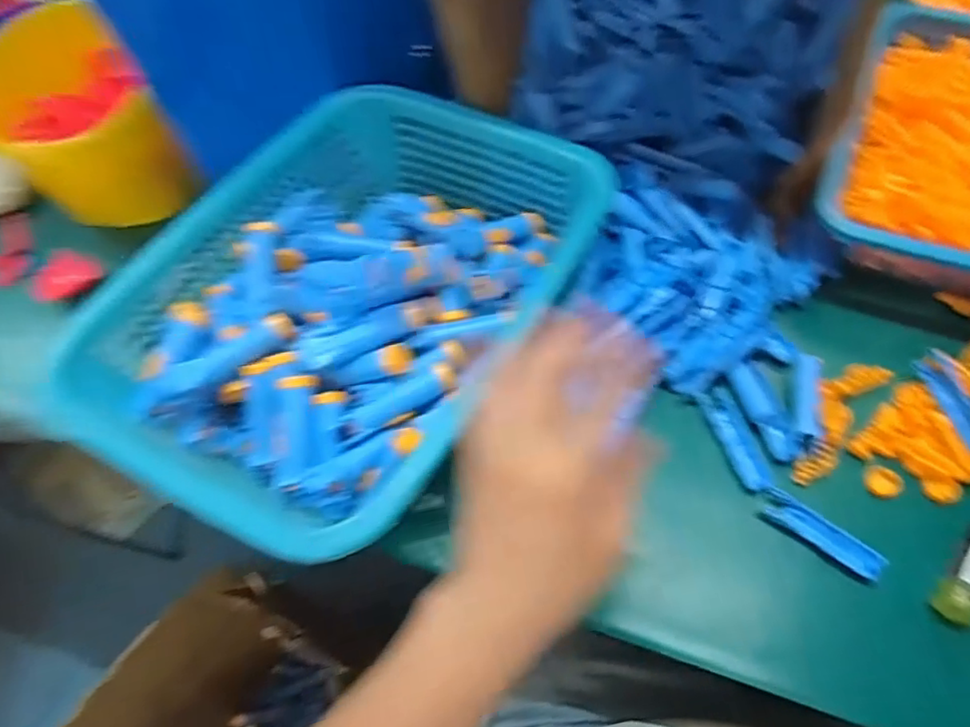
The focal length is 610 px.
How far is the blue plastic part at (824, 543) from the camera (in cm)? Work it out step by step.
Edge pixels: (765, 500), (882, 576)
Physical size: about 9.1 cm
Size in pixels = sqrt((882 - 765)^2 + (576 - 500)^2) = 140 px
Distance from the camera = focal length * physical size / size in pixels = 610 * 9.1 / 140 = 39.6 cm
